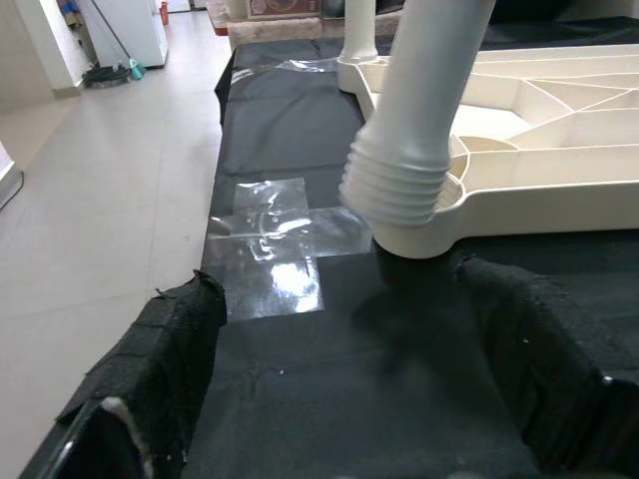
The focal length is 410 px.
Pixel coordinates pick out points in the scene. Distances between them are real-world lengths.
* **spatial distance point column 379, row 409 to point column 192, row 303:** 11.5 centimetres
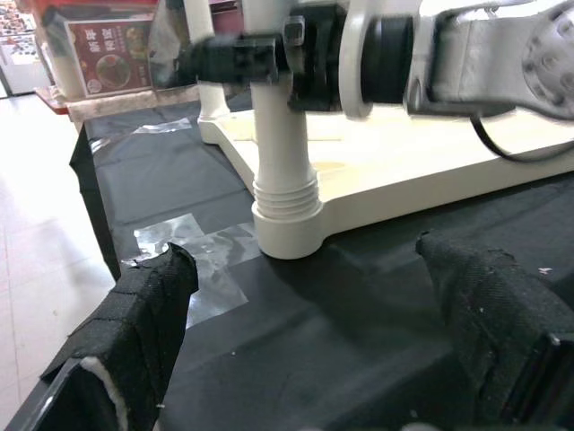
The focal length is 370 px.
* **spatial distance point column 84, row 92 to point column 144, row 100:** 15.7 centimetres
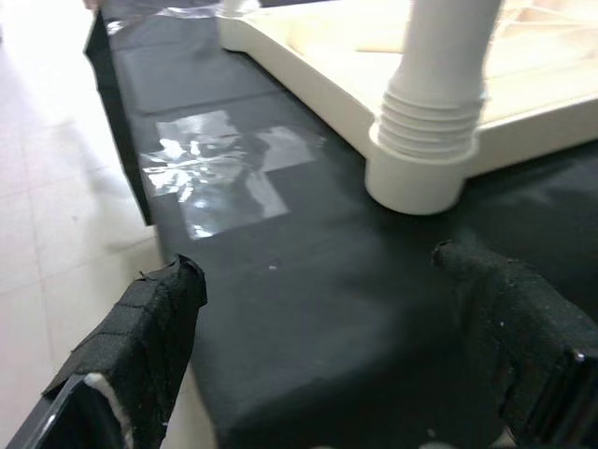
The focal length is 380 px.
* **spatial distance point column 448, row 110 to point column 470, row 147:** 2.8 centimetres
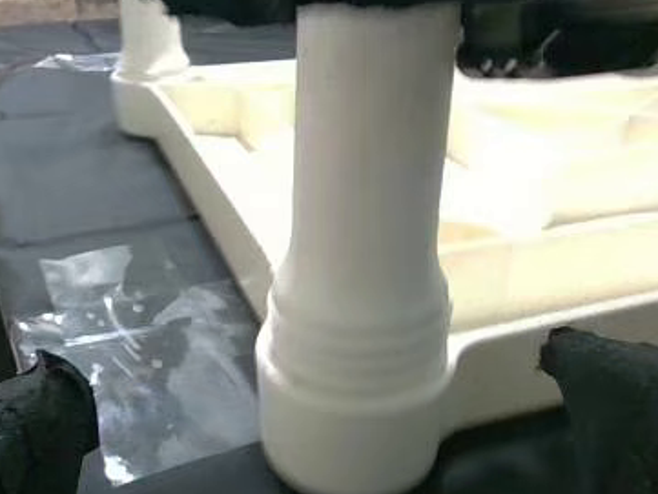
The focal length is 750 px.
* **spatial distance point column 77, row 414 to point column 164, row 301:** 20.2 centimetres
